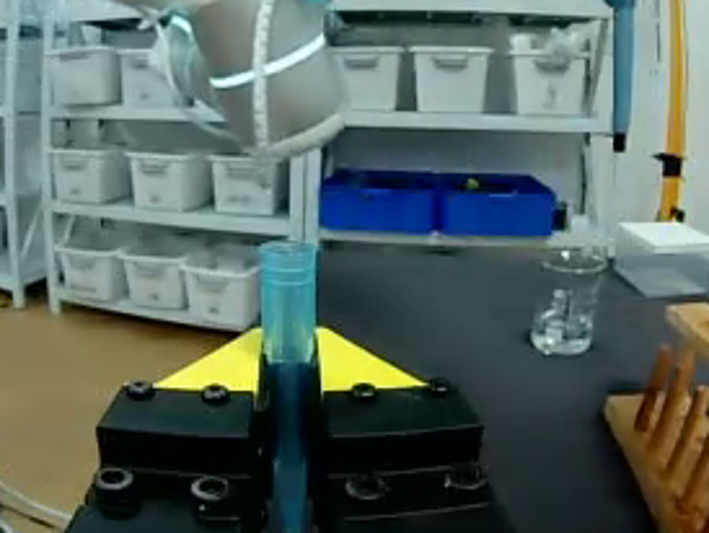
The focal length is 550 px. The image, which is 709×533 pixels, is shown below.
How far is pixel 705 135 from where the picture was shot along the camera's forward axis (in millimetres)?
2148

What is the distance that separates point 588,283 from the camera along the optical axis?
0.445m

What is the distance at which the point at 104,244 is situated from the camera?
233.8 cm

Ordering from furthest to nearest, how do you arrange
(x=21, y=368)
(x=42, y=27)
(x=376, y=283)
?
(x=42, y=27) > (x=21, y=368) > (x=376, y=283)

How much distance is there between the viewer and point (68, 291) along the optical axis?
222.5 centimetres

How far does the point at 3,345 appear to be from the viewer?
6.164ft

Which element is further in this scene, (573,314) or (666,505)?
(573,314)

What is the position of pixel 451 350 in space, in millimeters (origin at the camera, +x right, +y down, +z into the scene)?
(88, 78, 490)

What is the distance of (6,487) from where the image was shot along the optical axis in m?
1.142

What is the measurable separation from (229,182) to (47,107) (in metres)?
0.872

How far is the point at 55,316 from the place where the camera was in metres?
2.234

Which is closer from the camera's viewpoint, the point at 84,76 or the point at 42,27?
the point at 84,76

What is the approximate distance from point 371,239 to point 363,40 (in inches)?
35.67

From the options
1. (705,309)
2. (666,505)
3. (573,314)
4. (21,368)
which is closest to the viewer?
(666,505)

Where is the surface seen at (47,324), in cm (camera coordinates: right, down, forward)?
(-132.1, 31.9, 213.7)

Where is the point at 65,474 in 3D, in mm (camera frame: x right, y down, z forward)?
(-747, 616, 1274)

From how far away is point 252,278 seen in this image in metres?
2.097

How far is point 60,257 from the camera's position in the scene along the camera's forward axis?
7.165 ft

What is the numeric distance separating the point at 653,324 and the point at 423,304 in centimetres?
25.8

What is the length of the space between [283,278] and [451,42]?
2.294 meters

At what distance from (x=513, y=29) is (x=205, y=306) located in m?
1.701

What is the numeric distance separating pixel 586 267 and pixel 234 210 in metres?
1.784

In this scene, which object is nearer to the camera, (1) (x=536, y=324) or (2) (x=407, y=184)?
(1) (x=536, y=324)
